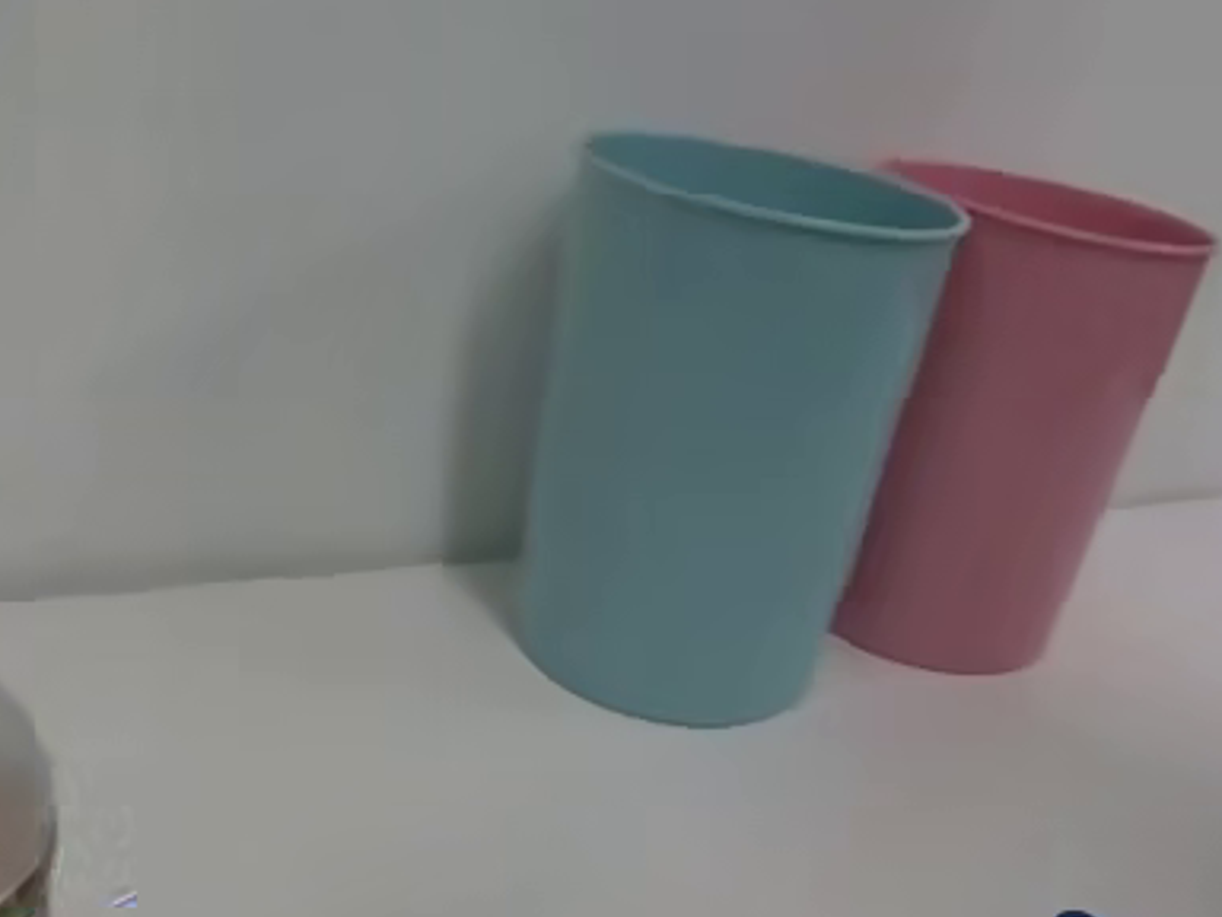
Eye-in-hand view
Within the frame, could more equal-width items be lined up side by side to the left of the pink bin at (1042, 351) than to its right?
yes
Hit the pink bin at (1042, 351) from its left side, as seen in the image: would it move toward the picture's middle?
no
